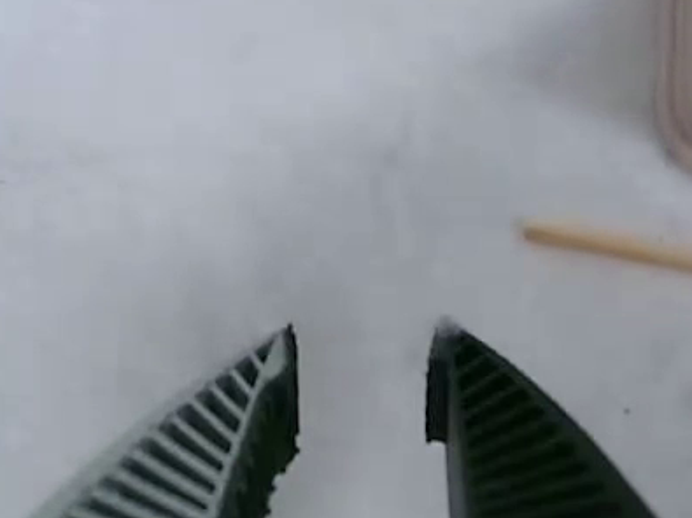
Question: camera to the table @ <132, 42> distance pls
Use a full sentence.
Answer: The estimated depth of the table @ <132, 42> from the camera is 19.5 centimetres.

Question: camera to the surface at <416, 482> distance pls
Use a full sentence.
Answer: The estimated depth of the surface at <416, 482> from the camera is 17.4 centimetres.

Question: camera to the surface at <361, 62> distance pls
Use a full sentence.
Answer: The estimated depth of the surface at <361, 62> from the camera is 18.9 centimetres.

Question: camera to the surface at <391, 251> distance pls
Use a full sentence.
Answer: The estimated depth of the surface at <391, 251> from the camera is 18.3 centimetres.

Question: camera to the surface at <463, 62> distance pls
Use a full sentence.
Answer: The estimated depth of the surface at <463, 62> from the camera is 18.7 centimetres.

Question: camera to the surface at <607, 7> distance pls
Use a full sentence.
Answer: The estimated depth of the surface at <607, 7> from the camera is 18.4 centimetres.

